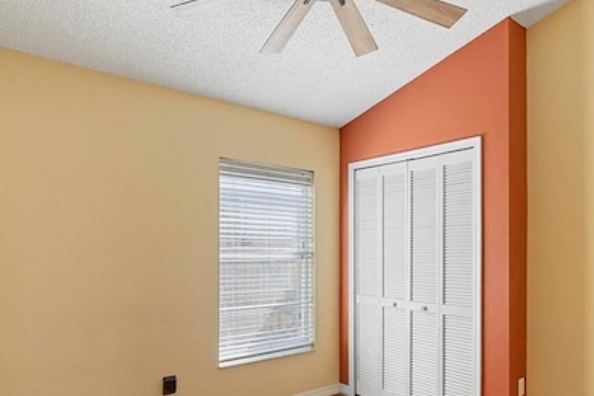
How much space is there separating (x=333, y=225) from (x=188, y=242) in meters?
1.35

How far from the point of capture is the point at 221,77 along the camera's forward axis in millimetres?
3288

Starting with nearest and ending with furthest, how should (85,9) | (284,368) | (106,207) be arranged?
(85,9) < (106,207) < (284,368)

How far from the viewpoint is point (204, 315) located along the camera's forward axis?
333cm

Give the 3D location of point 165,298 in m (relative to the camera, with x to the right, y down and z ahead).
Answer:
(-0.89, 0.69, 3.18)

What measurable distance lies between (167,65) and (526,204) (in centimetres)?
252

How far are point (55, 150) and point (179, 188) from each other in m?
0.76

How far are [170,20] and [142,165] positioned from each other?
95 centimetres

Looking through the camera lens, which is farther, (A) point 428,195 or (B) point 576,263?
(A) point 428,195

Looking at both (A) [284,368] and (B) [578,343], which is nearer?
(B) [578,343]

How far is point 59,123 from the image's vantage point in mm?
2929

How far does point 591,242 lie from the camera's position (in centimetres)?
269

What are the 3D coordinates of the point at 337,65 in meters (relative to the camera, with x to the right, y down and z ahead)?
(0.29, -0.89, 3.27)

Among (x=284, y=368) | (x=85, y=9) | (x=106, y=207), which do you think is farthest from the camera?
(x=284, y=368)

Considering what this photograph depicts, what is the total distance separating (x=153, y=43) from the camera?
2.88m

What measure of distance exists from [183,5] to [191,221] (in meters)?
1.60

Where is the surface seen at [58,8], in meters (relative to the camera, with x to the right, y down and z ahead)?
(-1.18, -0.93, 2.54)

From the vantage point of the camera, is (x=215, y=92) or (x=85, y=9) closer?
(x=85, y=9)

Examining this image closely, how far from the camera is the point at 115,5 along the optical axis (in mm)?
2553

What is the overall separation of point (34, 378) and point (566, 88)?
3.67 m

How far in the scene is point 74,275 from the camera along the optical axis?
286cm

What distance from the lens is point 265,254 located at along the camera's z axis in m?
3.72

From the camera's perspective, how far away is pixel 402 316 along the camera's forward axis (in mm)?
3519
